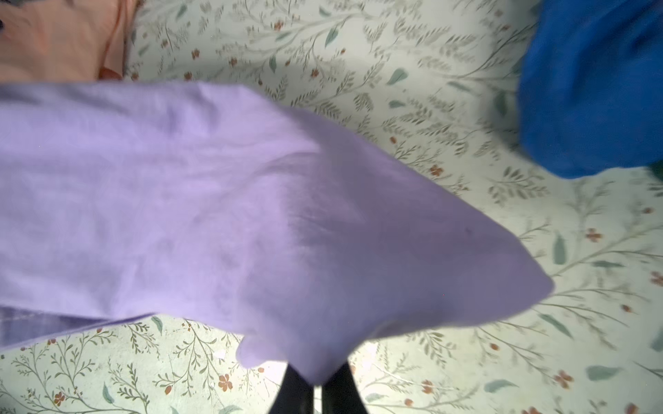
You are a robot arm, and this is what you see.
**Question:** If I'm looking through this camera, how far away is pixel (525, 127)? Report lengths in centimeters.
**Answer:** Estimated at 21.5 centimeters.

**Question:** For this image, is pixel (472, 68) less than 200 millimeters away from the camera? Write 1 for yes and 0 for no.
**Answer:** 0

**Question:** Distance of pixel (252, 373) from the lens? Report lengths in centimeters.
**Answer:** I'd estimate 27.9 centimeters.

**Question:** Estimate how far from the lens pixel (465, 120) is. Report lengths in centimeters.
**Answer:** 29.1 centimeters.

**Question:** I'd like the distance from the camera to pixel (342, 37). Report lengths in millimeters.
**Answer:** 345 millimeters, roughly.

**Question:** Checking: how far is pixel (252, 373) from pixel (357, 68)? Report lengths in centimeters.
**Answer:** 39.9 centimeters

